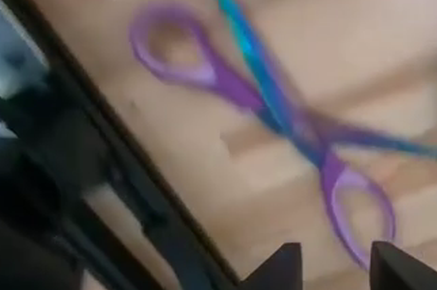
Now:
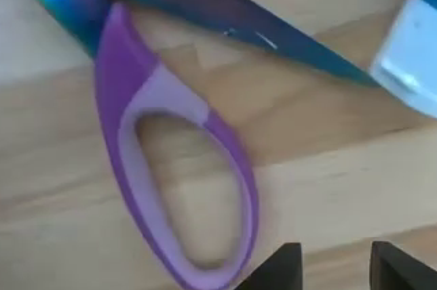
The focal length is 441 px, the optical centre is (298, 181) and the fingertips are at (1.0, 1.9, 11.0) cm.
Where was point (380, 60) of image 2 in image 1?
out of view
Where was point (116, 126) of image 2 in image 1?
[329, 194]
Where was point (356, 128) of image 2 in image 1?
[436, 176]
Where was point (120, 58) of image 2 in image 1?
[331, 167]
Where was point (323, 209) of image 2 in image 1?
[427, 216]
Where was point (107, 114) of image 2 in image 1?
[326, 189]
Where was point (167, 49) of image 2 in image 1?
[350, 157]
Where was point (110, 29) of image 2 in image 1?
[328, 156]
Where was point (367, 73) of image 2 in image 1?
out of view
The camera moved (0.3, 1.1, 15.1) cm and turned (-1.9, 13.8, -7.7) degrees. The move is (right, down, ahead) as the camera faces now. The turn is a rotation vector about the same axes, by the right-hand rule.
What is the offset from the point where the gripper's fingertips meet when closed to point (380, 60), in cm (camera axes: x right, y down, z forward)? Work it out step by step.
Same point in image 1: out of view, so can't triangulate
Estimated depth ≈ 10.7 cm
Right of the camera = (x − centre x) × depth ÷ focal length = (380 − 298) × 10.7 ÷ 441 = 2.0 cm
Down from the camera = (y − centre y) × depth ÷ focal length = (60 − 181) × 10.7 ÷ 441 = -2.9 cm
Offset = (right, down, depth) − fingertips = (2.0, -2.9, 10.7) − (1.0, 1.9, 11.0) = (1.0, -4.8, -0.3) cm
Between the fingers? no
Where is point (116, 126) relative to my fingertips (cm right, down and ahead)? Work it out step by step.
Same point in image 1: (329, 194)
Lens distortion: small
With the camera's turn undone = (329, 194) rotated by (1.9, -13.8, 7.7) degrees = (221, 176)
Parallax in x = 221 − 116 = 105 px
Pixels from centre = 221 − 298 = -77 px
Depth = (focal length × move right − pixels from centre × move ahead) ÷ parallax = (441 × 0.3 − (-77) × 15.1) ÷ 105 = (132.3 − (-1162.7)) ÷ 105 = 1295 ÷ 105 = 12.3 cm
Right of the camera = (x − centre x) × depth ÷ focal length = (116 − 298) × 12.3 ÷ 441 = -5.1 cm
Down from the camera = (y − centre y) × depth ÷ focal length = (126 − 181) × 12.3 ÷ 441 = -1.5 cm
Offset = (right, down, depth) − fingertips = (-5.1, -1.5, 12.3) − (1.0, 1.9, 11.0) = (-6.1, -3.4, 1.3) cm
Between the fingers? no
